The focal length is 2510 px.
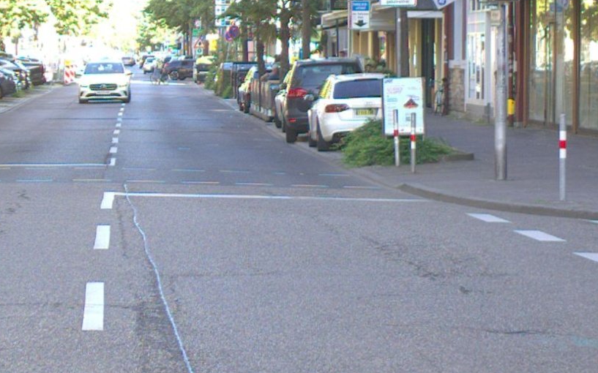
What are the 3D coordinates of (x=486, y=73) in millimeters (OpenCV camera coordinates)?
(4680, -2806, 62878)

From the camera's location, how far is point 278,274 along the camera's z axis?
17.4 metres

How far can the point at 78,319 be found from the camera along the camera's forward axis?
47.1ft

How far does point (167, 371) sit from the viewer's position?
39.9 ft

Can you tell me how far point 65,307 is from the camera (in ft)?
49.1

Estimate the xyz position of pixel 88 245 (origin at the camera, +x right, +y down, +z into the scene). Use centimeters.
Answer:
(-167, 46, 1989)

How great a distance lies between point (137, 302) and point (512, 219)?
9.70 m

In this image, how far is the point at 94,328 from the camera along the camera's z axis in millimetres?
13903

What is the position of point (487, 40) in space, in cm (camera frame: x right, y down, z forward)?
(468, -361, 6268)

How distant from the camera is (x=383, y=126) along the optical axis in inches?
1616

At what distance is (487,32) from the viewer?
2469 inches

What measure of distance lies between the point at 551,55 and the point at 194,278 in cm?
3733

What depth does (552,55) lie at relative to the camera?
5383 centimetres

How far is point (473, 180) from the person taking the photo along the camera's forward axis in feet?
104
